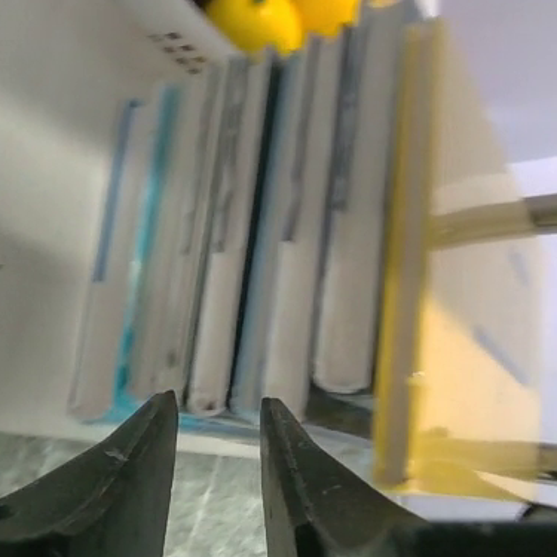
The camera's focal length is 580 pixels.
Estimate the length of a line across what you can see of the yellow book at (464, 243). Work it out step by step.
Physical span ≈ 15.2 cm
Edges: (454, 493), (472, 82)
Span in pixels = √((472 - 454)² + (493 - 82)²) = 411 px
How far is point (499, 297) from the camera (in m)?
0.253
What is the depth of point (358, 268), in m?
0.188
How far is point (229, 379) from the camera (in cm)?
20.9
